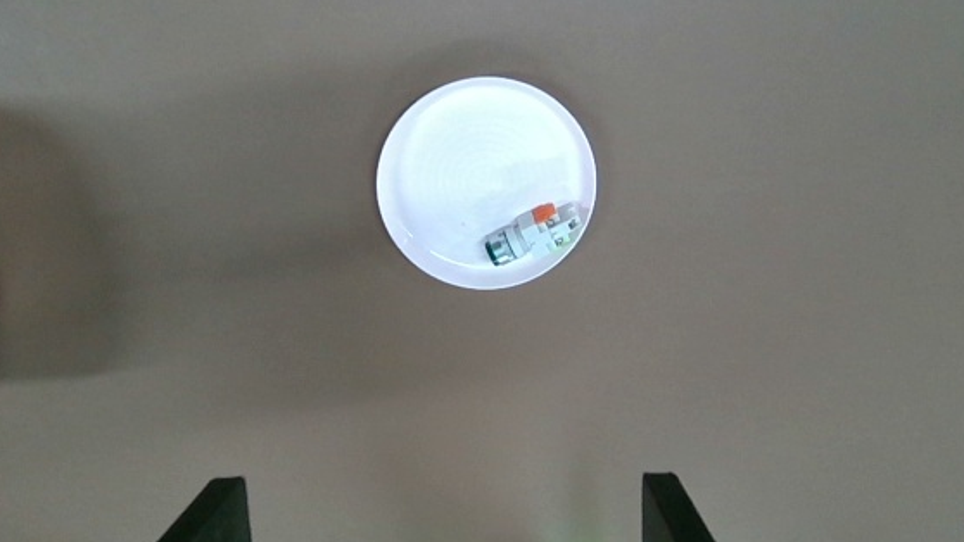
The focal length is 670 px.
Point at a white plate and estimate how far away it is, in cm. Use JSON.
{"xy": [482, 151], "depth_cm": 56.2}
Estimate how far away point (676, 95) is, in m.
0.555
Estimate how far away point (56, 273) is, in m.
0.589
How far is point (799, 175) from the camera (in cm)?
58.4
